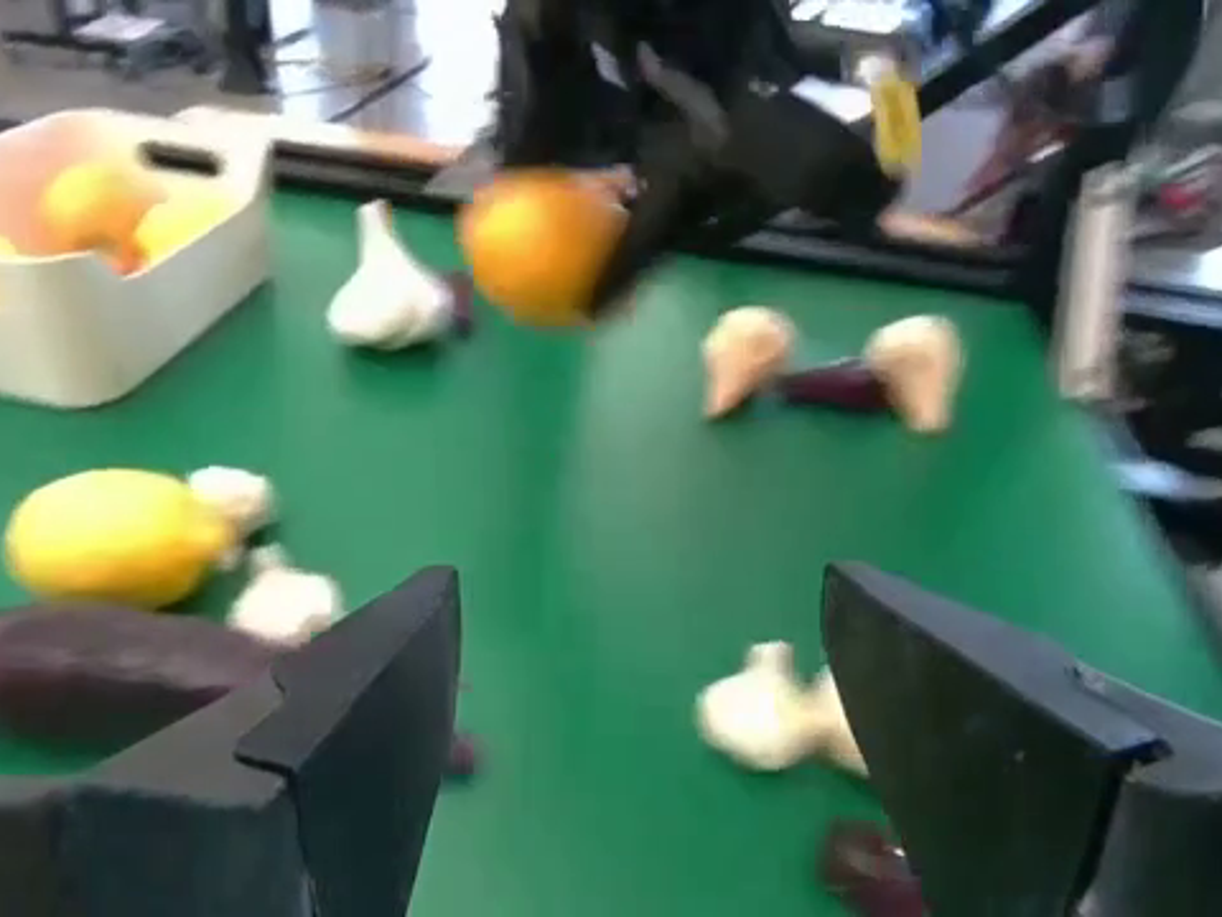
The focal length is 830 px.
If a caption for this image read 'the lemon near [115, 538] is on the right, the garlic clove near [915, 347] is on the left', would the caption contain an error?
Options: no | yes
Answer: yes
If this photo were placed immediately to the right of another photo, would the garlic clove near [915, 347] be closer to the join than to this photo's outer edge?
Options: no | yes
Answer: no
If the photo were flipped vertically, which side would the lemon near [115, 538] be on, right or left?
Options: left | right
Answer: left
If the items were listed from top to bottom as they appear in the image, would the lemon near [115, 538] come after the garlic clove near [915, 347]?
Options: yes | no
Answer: yes
